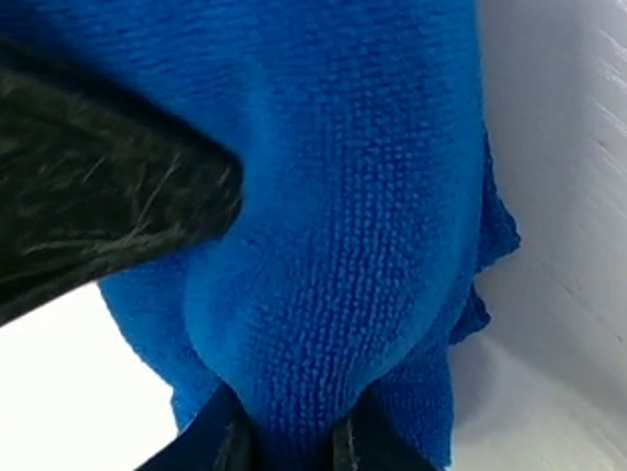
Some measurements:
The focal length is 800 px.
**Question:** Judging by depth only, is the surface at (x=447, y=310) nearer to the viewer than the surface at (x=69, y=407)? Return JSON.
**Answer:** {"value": true}

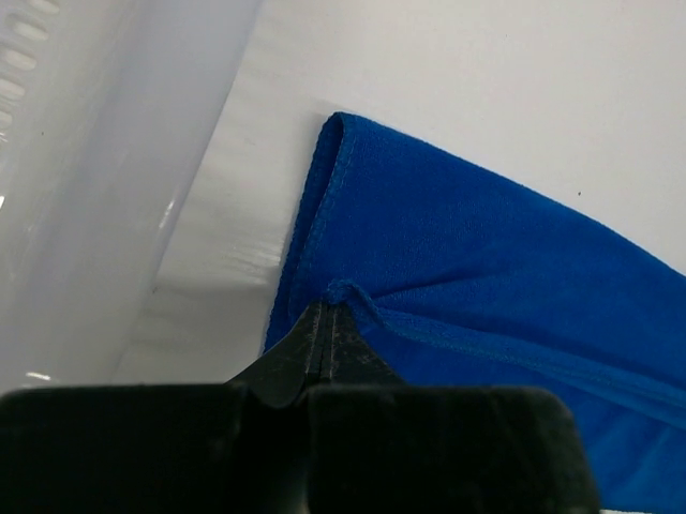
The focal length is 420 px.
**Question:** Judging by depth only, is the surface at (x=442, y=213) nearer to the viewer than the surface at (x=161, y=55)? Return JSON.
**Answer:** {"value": false}

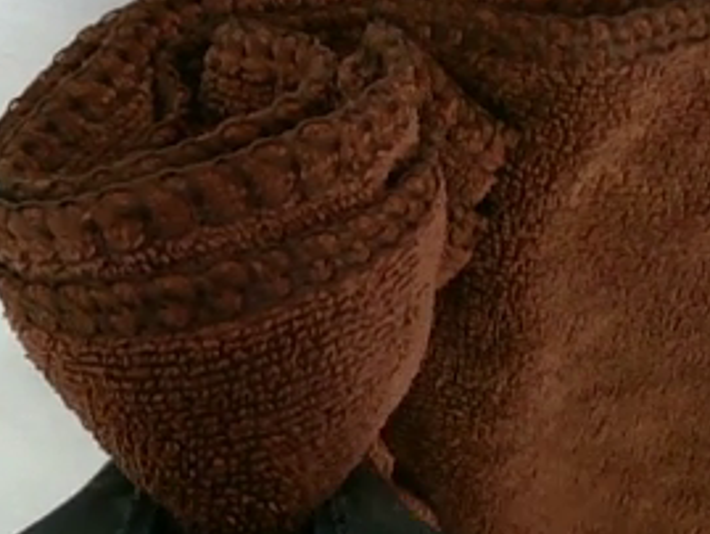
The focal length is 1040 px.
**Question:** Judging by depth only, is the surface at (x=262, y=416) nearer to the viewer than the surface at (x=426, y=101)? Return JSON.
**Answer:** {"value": true}

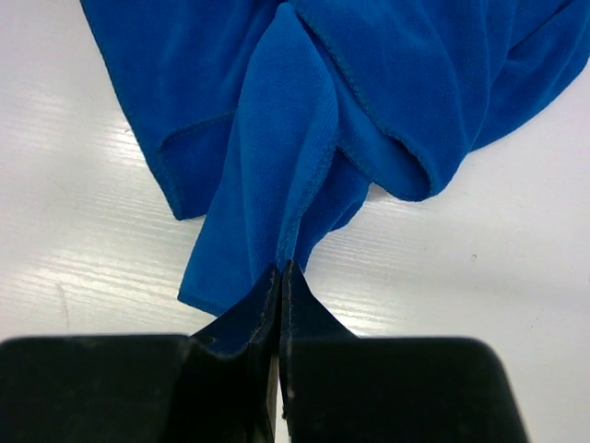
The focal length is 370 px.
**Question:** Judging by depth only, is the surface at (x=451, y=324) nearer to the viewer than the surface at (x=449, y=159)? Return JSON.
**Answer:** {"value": false}

